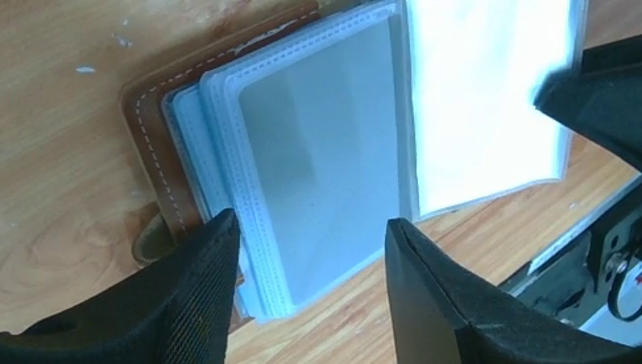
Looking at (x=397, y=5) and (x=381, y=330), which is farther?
(x=381, y=330)

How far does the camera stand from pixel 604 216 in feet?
1.107

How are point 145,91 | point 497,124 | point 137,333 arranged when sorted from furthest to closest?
1. point 497,124
2. point 145,91
3. point 137,333

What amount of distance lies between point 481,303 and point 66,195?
10.6 cm

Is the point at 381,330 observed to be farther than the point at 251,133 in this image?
Yes

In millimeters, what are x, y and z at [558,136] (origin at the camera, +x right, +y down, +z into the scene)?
(87, -17, 208)

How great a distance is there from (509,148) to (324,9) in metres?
0.090

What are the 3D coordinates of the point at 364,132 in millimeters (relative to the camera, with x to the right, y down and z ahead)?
(13, -15, 170)

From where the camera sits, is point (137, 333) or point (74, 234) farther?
point (74, 234)

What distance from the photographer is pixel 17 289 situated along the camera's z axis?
150 millimetres

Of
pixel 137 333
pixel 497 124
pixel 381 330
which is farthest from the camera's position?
pixel 381 330

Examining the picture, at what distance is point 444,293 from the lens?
0.303 feet

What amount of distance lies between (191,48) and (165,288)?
2.75 inches

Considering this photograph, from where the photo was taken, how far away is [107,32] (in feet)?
0.419

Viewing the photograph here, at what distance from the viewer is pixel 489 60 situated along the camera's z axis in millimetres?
181

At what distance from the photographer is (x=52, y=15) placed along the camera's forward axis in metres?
0.120

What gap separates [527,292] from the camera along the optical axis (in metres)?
0.335

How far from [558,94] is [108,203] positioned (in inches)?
5.70

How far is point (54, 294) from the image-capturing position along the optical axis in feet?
0.514

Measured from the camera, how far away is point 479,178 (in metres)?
0.209

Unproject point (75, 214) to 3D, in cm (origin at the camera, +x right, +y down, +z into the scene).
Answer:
(-6.4, 0.8, 14.7)

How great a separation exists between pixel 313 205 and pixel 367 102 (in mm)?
35

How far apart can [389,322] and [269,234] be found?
0.117 metres
